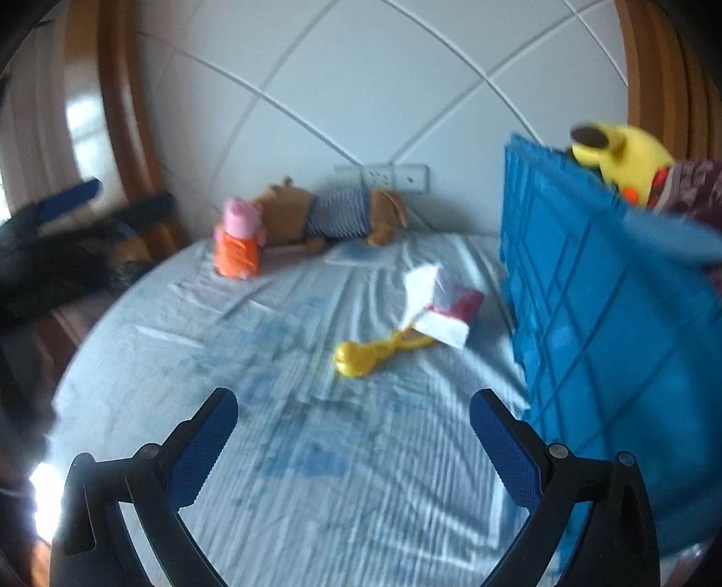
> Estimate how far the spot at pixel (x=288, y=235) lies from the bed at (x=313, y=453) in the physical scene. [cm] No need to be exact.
53
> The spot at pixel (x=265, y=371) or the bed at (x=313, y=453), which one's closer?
bed at (x=313, y=453)
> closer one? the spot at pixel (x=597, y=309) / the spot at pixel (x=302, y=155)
spot at pixel (x=597, y=309)
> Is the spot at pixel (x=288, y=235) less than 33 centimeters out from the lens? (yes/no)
No
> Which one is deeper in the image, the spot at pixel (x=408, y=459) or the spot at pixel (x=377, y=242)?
spot at pixel (x=377, y=242)
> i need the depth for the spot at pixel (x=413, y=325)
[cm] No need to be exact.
45
